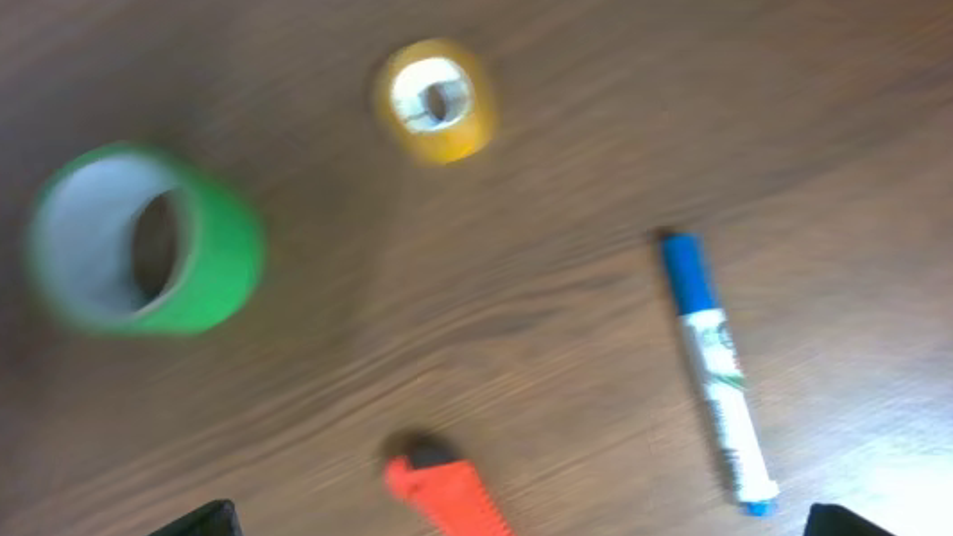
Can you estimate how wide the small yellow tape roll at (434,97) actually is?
I'd say 5.5 centimeters.

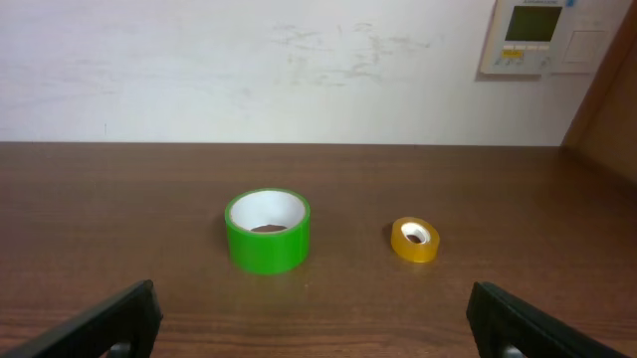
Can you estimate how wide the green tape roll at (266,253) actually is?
I'd say 8.1 centimeters.

